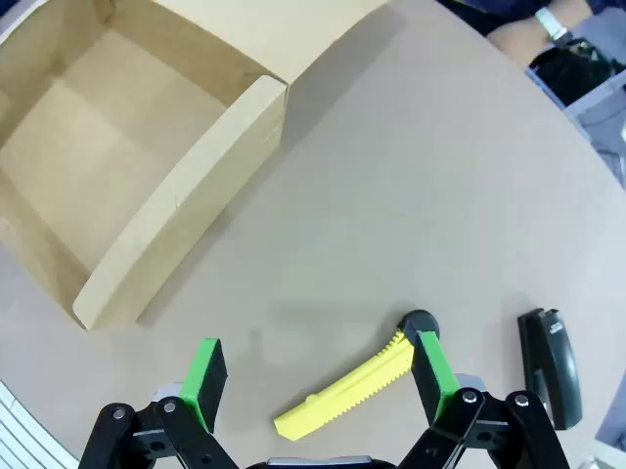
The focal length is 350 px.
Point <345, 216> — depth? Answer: approximately 28 cm
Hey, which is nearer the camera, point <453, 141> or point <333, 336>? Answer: point <333, 336>
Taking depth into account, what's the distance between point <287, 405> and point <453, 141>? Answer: approximately 27 cm
